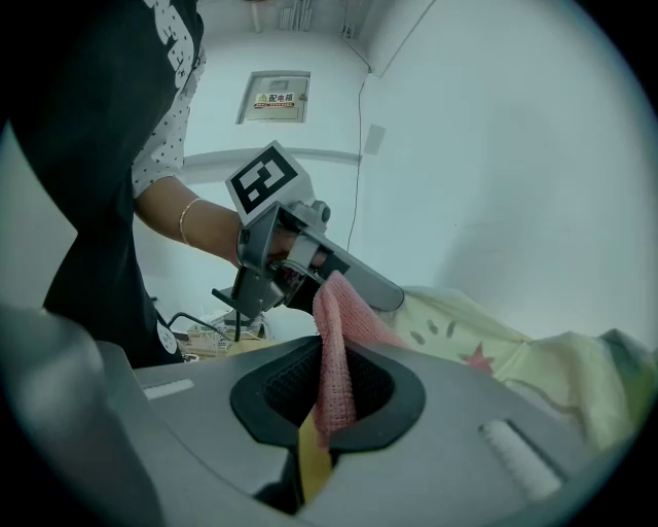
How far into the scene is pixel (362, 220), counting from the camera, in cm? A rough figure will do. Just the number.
105
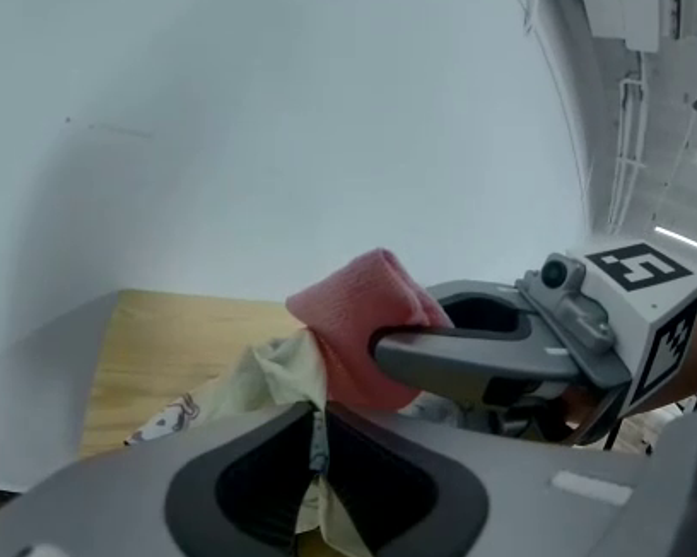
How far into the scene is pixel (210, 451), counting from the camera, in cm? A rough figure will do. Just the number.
6
